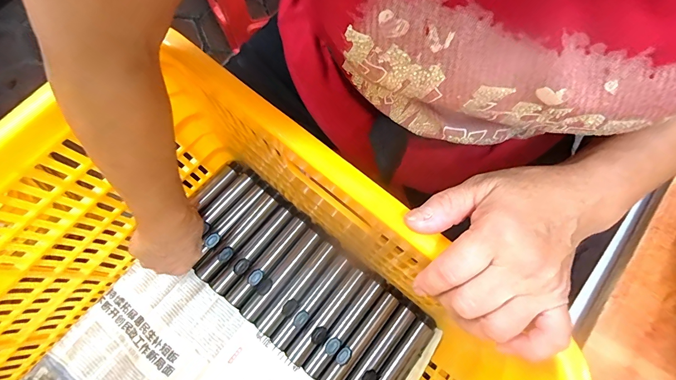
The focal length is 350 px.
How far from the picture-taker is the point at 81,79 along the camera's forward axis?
20.5cm

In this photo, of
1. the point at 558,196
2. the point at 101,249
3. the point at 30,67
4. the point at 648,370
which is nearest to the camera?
the point at 558,196

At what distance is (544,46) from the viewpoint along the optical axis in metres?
0.144

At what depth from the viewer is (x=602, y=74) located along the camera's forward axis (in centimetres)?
15.3

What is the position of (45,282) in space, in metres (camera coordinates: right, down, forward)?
(-0.319, 0.101, 0.385)

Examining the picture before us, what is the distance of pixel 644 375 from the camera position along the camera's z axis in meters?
0.259

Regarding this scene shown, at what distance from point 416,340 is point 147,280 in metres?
0.372

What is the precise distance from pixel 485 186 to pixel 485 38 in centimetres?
10.0

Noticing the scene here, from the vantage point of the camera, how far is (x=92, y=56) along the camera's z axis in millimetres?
195

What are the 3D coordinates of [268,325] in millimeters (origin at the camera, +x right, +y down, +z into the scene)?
(-89, 173, 449)

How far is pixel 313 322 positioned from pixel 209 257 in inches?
6.43

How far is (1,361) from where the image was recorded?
0.409 meters

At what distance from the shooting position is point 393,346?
44.5cm

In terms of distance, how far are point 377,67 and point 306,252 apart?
0.347 meters

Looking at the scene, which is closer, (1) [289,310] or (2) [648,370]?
(2) [648,370]

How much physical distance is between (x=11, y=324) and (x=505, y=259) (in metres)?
0.499

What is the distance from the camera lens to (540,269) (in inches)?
7.73

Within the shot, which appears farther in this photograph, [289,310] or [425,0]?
[289,310]

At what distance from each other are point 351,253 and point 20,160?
1.162ft

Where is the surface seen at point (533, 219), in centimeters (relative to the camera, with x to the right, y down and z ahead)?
(11.2, 1.7, 20.2)

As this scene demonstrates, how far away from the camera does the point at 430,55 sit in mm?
157

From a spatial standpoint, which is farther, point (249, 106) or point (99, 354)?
point (99, 354)

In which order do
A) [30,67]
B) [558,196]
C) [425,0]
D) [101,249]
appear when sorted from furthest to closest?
1. [30,67]
2. [101,249]
3. [558,196]
4. [425,0]
